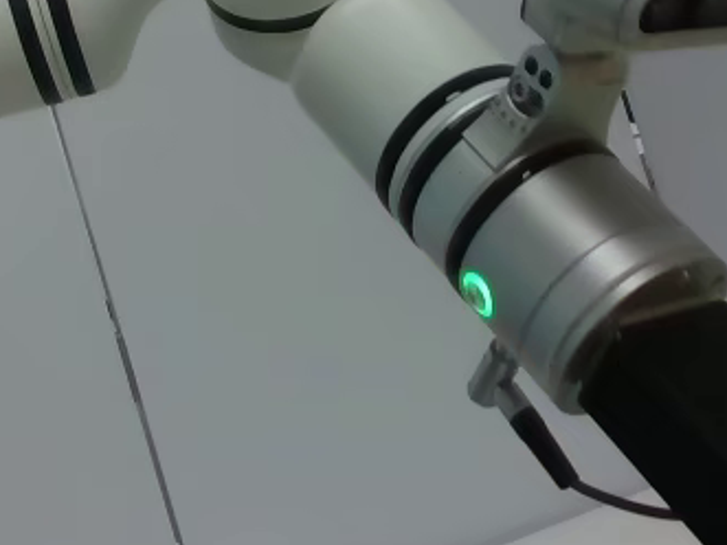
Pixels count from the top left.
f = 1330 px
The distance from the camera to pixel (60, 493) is 85.3 centimeters.
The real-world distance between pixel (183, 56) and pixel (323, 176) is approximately 12.7 centimeters.
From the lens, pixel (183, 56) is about 88.7 centimeters away.
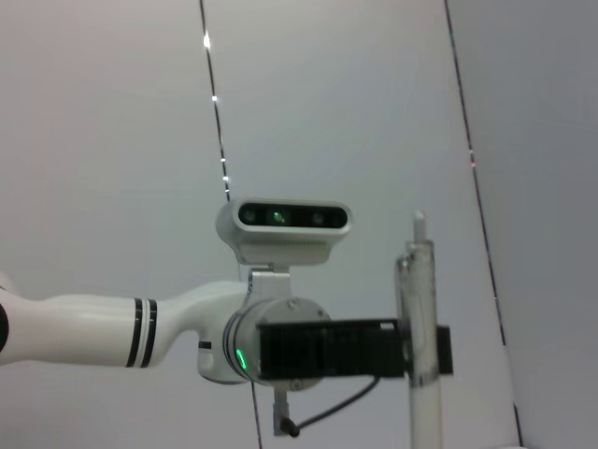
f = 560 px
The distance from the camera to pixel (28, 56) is 81.4 centimeters.
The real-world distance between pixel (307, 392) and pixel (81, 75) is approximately 57.6 centimeters.
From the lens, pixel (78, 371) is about 79.8 centimeters away.
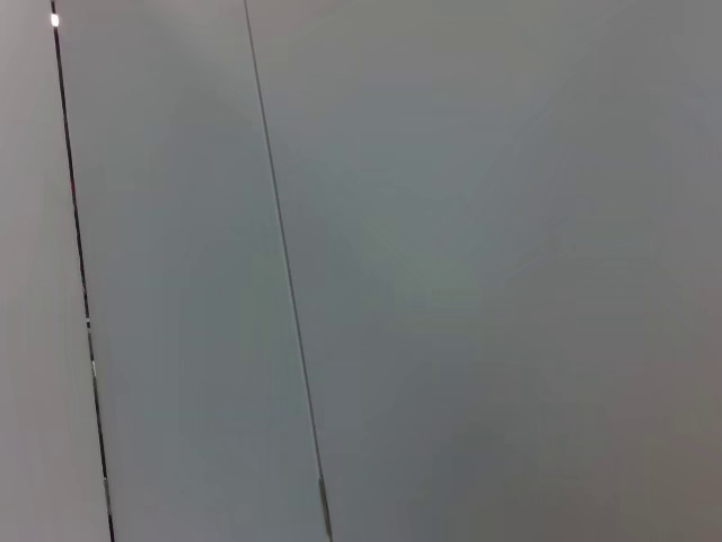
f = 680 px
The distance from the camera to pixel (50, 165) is 88.9 centimeters.
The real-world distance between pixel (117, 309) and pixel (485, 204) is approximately 53.0 centimeters.
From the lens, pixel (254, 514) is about 64.3 centimeters away.
